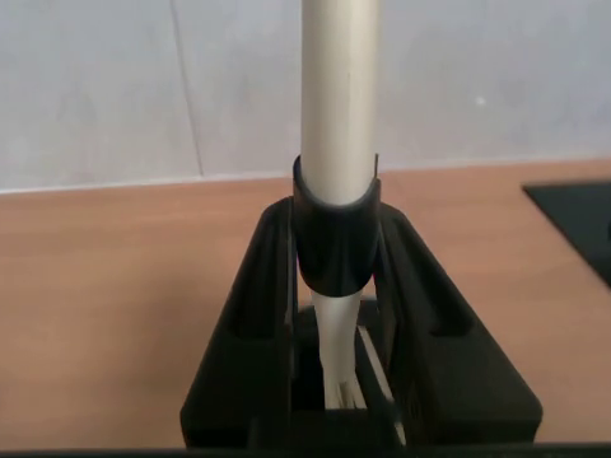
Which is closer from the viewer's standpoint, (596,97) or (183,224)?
(183,224)

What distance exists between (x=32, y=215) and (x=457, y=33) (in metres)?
0.634

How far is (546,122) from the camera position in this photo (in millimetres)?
707

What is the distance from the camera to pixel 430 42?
57.4cm

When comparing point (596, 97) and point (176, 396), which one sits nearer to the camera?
point (176, 396)

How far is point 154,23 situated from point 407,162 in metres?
0.439

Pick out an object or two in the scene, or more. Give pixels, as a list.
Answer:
- cream cylindrical utensil handle [340, 88]

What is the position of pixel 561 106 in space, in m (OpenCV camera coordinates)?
(0.429, -0.206, 0.687)

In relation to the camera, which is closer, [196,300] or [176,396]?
[176,396]

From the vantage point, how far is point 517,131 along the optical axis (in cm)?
70.9

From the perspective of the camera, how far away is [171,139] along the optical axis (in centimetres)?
61.9

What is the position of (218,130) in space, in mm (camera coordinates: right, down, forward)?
(-133, -148, 620)

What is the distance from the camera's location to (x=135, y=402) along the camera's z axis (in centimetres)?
36.9

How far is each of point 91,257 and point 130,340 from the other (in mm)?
141

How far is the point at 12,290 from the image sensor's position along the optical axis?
452 mm

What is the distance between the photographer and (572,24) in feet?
1.932

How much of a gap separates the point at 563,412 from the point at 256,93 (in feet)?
1.733

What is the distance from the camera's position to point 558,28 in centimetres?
59.0
